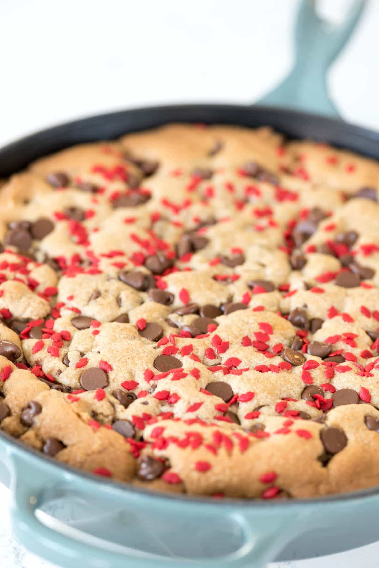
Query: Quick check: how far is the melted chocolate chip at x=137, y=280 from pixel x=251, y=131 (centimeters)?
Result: 13.3 centimeters
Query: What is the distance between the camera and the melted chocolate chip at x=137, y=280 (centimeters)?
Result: 39.9 centimeters
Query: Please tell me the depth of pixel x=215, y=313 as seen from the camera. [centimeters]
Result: 39.2 centimeters
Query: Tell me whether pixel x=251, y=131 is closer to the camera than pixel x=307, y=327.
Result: No
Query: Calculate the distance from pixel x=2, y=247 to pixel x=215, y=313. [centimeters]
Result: 9.7 centimeters
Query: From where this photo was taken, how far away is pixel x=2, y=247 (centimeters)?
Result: 41.7 centimeters
